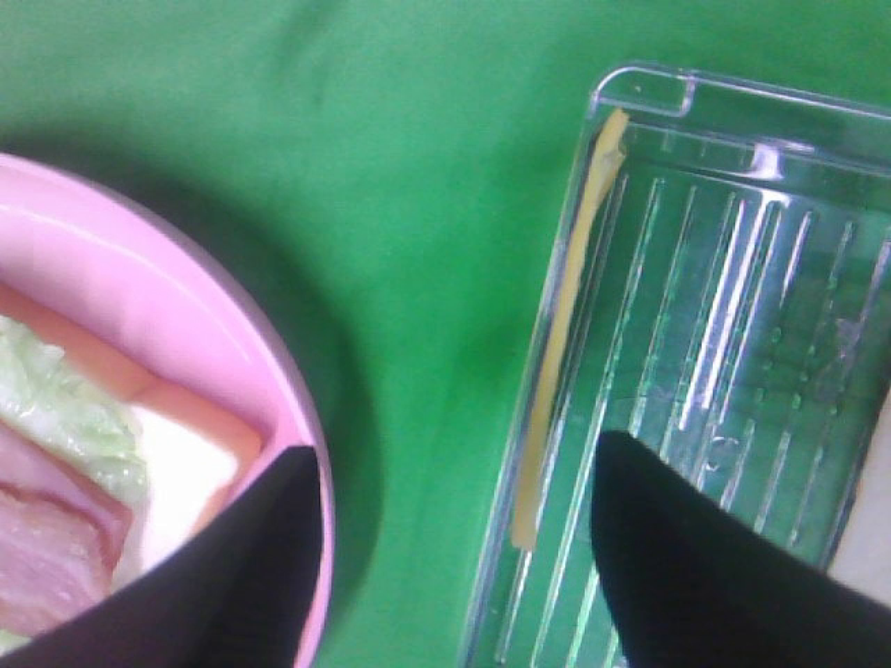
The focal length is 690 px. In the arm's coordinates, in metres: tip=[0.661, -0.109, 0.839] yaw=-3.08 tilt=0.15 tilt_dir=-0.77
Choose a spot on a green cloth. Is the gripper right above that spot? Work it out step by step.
Green cloth: pixel (366, 156)
Going straight down, the gripper lands at: (471, 329)
Offset right in the picture ≈ -0.033 m
Offset up in the picture ≈ 0.052 m
Picture right, in the arm's axes = (cos(yaw), sin(yaw)) = (cos(-3.08), sin(-3.08)) = (-0.998, -0.062)
Picture up, in the arm's axes = (-sin(yaw), cos(yaw)) = (0.062, -0.998)
Move = offset right × picture right + offset up × picture up = -0.033 × (-0.998, -0.062) + 0.052 × (0.062, -0.998) = (0.036, -0.050) m
Goal = tip + move = (0.661, -0.109) + (0.036, -0.050) = (0.697, -0.159) m
Distance to move = √(0.036² + (-0.050)²) = 0.062 m
Lined up (within 0.02 m)? 0.062 ≥ 0.02, so no
